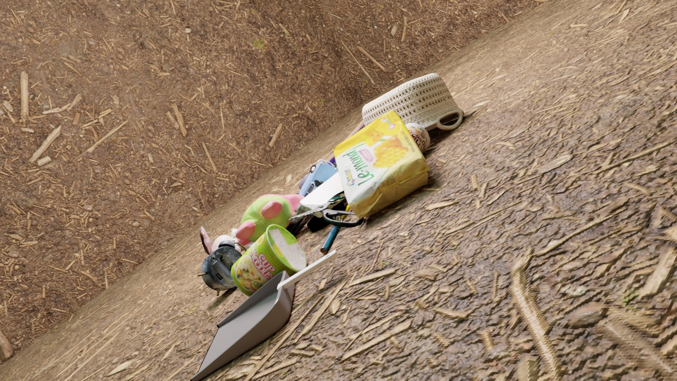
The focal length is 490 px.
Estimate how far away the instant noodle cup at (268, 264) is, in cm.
85.2
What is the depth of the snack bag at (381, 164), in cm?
94.3
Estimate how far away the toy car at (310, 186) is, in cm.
119.7
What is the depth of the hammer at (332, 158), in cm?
137.0
